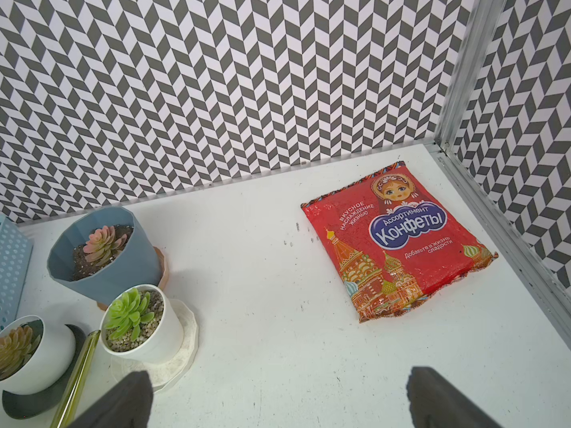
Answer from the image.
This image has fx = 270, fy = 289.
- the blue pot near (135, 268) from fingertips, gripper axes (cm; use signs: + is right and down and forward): [-21.0, 16.2, 29.1]
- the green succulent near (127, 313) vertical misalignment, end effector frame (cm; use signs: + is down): 16.7
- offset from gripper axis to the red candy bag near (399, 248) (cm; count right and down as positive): [20.1, 12.5]
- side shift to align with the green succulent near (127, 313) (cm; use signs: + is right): -18.4
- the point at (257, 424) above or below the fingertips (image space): below
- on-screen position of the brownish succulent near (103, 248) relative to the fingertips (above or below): above
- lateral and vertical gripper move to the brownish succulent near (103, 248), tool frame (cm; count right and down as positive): [-25.9, 13.3]
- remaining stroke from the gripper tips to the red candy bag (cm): 29.1
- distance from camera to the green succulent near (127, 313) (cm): 35.3
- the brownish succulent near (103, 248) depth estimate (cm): 42.5
